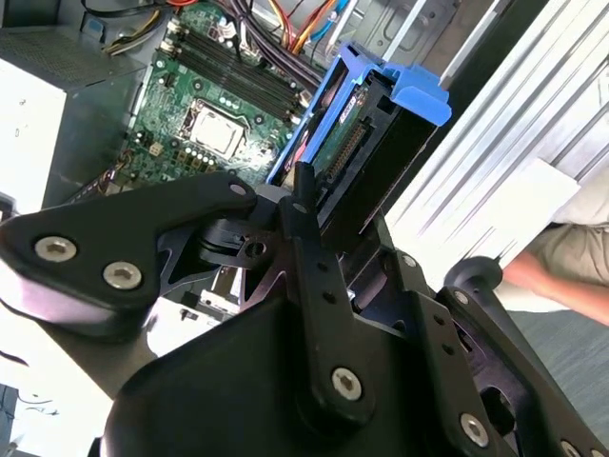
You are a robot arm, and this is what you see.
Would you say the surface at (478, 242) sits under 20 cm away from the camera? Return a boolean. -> false
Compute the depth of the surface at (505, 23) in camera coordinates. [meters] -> 0.232 m
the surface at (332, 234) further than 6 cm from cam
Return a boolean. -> true
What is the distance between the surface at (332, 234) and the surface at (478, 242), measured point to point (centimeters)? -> 43.7 cm
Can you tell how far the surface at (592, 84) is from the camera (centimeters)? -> 40.6 cm
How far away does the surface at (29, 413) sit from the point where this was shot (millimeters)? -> 1925 mm
